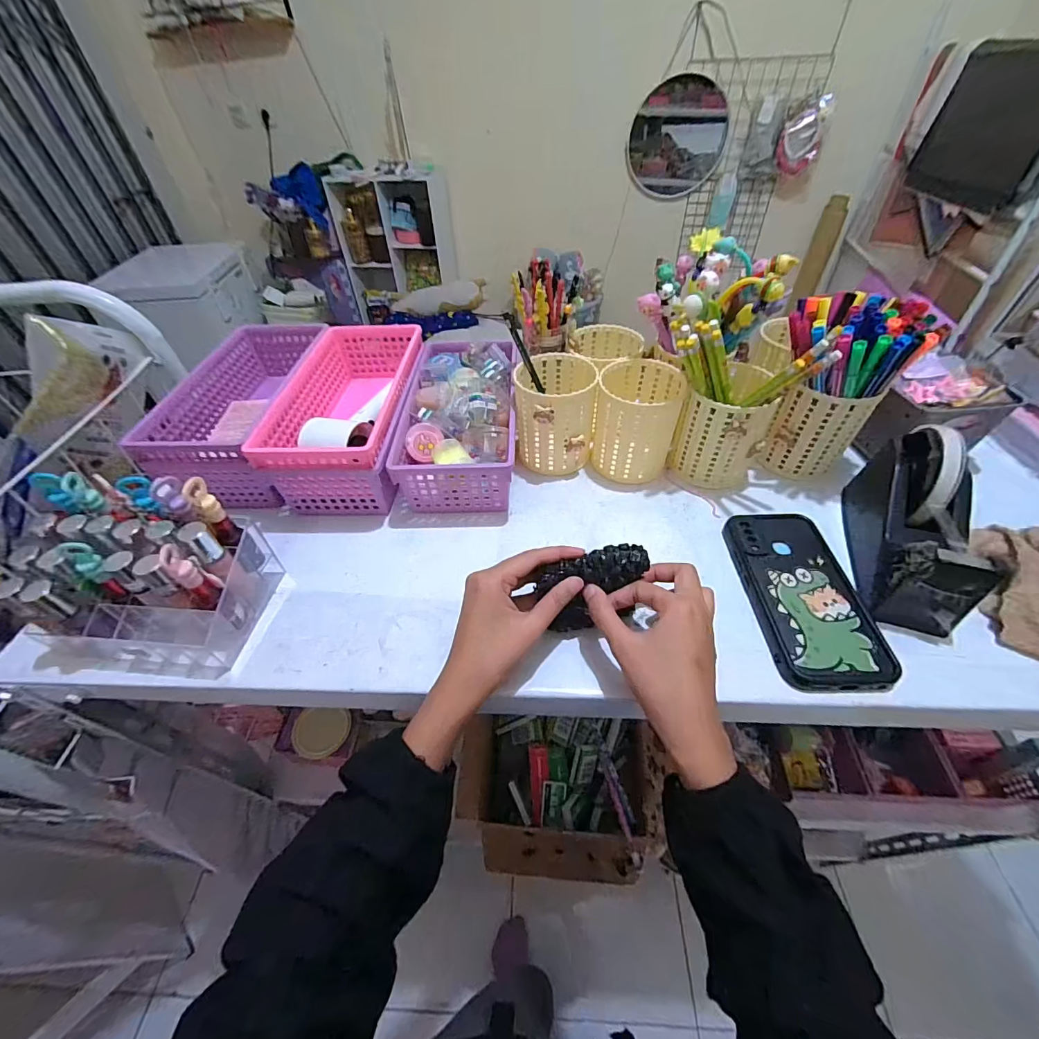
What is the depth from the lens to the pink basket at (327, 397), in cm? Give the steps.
Edges: (249, 462), (419, 328)
Physical size across the view ~ 24.2 cm
Apparent size = sqrt((419 - 249)**2 + (462 - 328)**2) = 216 px
Focal length ~ 440 px
Depth = focal length * physical size / apparent size = 440 * 24.2 / 216 = 49.3 cm
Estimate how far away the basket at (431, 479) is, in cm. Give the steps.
Edges: (451, 341), (451, 514)
Physical size across the view ~ 19.7 cm
Apparent size = 514 - 341 = 173 px
Depth = focal length * physical size / apparent size = 440 * 19.7 / 173 = 50.1 cm
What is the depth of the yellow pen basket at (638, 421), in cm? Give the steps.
Edges: (638, 357), (638, 485)
Physical size across the view ~ 13.4 cm
Apparent size = 485 - 357 = 128 px
Depth = focal length * physical size / apparent size = 440 * 13.4 / 128 = 46.1 cm
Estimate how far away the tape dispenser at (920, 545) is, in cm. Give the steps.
Edges: (891, 440), (945, 639)
Physical size across the view ~ 16.5 cm
Apparent size = sqrt((945 - 891)**2 + (639 - 440)**2) = 206 px
Depth = focal length * physical size / apparent size = 440 * 16.5 / 206 = 35.2 cm
